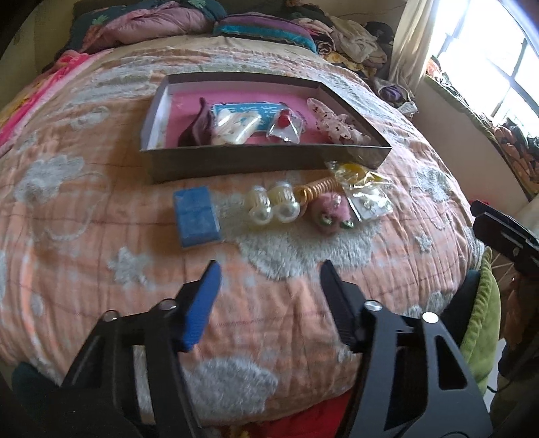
Edge to edge, how wide is the blue box seen at <196, 221> in centimetres? 3 cm
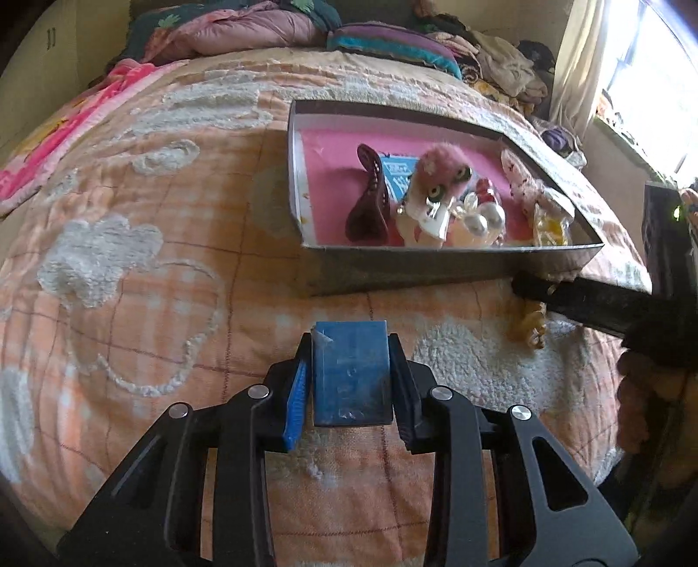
Edge to edge, how wide is the small blue box seen at <351, 374> in centimetres? 3 cm
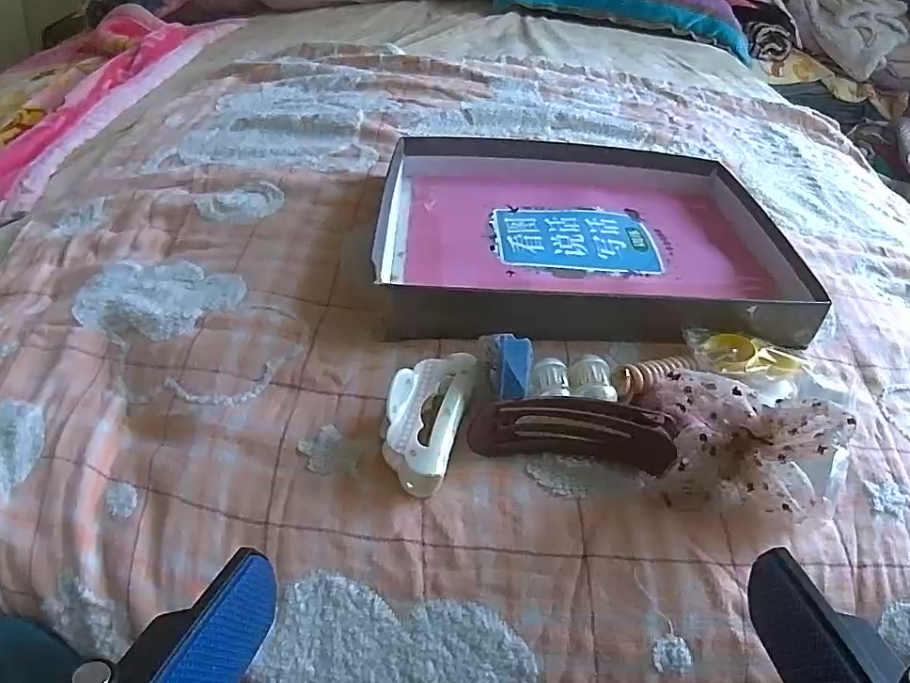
Edge to edge, how wide is the long brown hair clip seen at <570, 434> in centimetres? 3 cm
